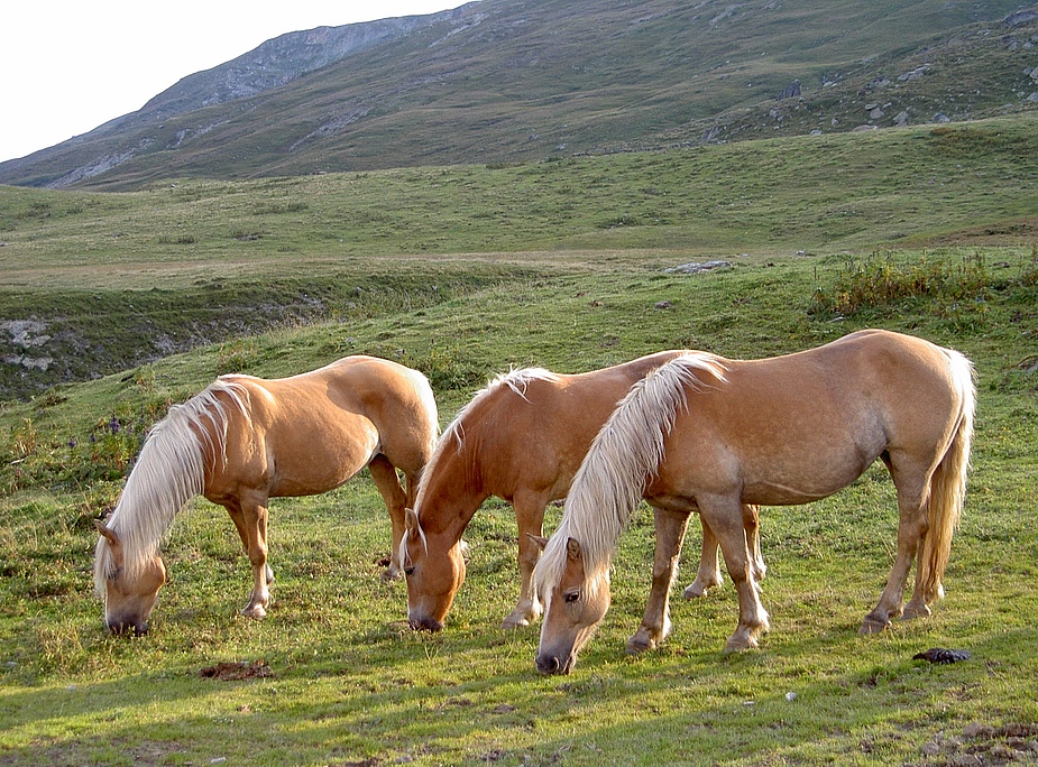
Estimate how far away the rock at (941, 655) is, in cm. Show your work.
Opposite edges: (914, 654), (970, 657)
Real size: about 36.5 cm
Size in pixels = sqrt((970 - 914)^2 + (657 - 654)^2) = 56 px
Focal length: about 920 px
Depth = focal length * real size / size in pixels = 920 * 36.5 / 56 = 599.6 cm
